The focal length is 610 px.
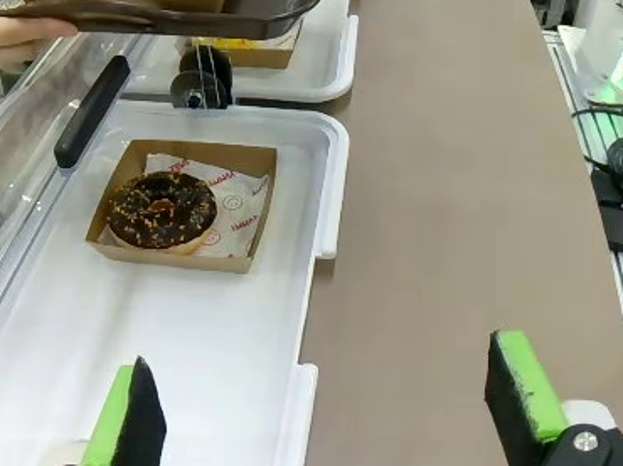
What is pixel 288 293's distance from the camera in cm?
48.0

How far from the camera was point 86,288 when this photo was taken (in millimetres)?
477

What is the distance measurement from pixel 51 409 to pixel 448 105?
500 millimetres

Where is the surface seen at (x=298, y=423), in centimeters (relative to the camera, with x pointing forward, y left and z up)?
(38.5, 0.7, -12.4)

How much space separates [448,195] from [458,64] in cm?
22.9

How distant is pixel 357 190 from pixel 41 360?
31.4cm

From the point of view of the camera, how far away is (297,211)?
535 millimetres

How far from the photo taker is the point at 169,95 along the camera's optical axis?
580 mm

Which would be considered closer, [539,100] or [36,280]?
[36,280]

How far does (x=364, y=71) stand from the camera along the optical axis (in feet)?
2.272

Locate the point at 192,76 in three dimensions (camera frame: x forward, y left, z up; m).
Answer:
(0.569, 0.114, 0.151)

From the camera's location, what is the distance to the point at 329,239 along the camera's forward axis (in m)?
0.489

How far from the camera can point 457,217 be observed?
543 millimetres

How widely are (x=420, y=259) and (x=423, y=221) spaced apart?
0.149ft

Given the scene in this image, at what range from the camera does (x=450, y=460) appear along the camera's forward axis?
39.6cm

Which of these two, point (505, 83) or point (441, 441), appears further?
point (505, 83)

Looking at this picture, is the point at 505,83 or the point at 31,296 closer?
the point at 31,296
